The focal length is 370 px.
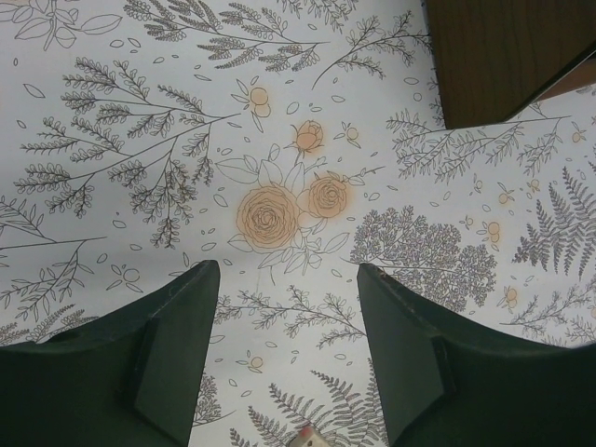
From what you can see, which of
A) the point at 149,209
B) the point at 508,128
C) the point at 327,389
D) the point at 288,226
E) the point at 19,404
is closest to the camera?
the point at 19,404

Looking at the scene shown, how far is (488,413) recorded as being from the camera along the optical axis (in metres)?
0.06

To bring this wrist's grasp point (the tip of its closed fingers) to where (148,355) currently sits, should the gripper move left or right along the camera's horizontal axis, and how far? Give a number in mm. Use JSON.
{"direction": "left", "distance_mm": 30}

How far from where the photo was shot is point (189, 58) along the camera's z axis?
0.20m

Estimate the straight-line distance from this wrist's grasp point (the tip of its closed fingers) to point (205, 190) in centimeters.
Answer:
8.7

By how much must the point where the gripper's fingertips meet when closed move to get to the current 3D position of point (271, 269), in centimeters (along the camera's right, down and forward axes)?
(-1.1, 0.9, 7.9)

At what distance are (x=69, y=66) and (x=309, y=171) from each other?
0.461 ft

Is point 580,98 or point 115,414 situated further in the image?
point 580,98

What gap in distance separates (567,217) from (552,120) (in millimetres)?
82

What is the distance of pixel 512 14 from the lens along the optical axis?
7.38 inches

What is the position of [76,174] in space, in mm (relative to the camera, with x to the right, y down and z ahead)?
(-112, -27, 190)

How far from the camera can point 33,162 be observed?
0.18 metres

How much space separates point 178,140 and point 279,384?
0.17 metres

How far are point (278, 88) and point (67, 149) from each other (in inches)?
4.74

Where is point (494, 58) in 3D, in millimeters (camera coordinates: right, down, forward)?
(115, -95, 204)

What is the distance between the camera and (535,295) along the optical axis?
0.30 metres

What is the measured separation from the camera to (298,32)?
0.711 feet

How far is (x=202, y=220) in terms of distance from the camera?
21.3 centimetres

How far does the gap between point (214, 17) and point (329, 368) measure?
0.753ft

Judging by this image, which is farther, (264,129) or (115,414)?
(264,129)

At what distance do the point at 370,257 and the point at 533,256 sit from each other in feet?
0.50

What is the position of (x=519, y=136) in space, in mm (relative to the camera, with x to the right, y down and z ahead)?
(175, -69, 277)

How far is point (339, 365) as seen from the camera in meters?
0.25

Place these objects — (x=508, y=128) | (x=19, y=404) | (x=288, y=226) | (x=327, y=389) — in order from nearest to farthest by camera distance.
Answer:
(x=19, y=404) < (x=288, y=226) < (x=327, y=389) < (x=508, y=128)

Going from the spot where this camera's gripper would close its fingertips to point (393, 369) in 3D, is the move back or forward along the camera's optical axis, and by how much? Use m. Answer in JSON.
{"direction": "back", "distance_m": 0.047}

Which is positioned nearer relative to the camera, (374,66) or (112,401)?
(112,401)

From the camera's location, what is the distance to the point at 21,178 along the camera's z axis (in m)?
0.18
